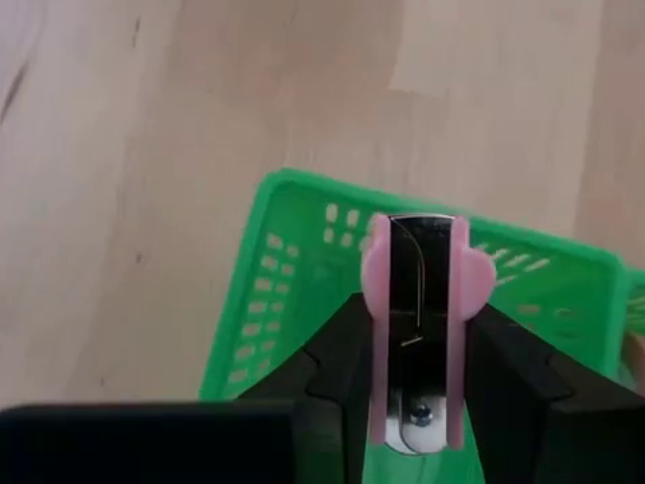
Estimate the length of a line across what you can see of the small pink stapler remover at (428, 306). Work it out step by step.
Actual size ~ 4.9 cm
Edges: (428, 214), (428, 452)
Apparent size = 452 - 214 = 238 px
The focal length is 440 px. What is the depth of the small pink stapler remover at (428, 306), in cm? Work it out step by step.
Distance = focal length * actual size / apparent size = 440 * 4.9 / 238 = 9.1 cm
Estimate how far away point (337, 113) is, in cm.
18.6
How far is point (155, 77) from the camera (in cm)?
17.7
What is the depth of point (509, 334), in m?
0.082
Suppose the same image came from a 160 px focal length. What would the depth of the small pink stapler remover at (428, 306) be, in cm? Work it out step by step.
Distance = focal length * actual size / apparent size = 160 * 4.9 / 238 = 3.3 cm
